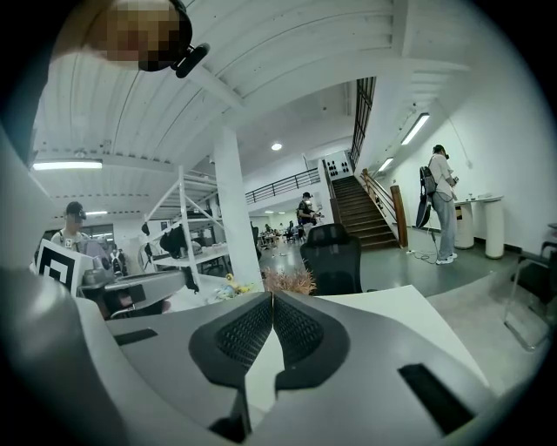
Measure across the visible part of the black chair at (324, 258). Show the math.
Real size ≈ 47.2 cm
Edges: (303, 259), (360, 258)
Apparent size = sqrt((360 - 303)^2 + (259 - 258)^2) = 57 px
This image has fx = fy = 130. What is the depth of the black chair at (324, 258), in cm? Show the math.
Depth = focal length * real size / apparent size = 130 * 47.2 / 57 = 107.6 cm
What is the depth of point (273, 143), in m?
5.792
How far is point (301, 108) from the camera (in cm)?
398.7
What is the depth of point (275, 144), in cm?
579.0
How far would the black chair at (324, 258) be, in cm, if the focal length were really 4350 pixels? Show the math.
Depth = focal length * real size / apparent size = 4350 * 47.2 / 57 = 3602.1 cm
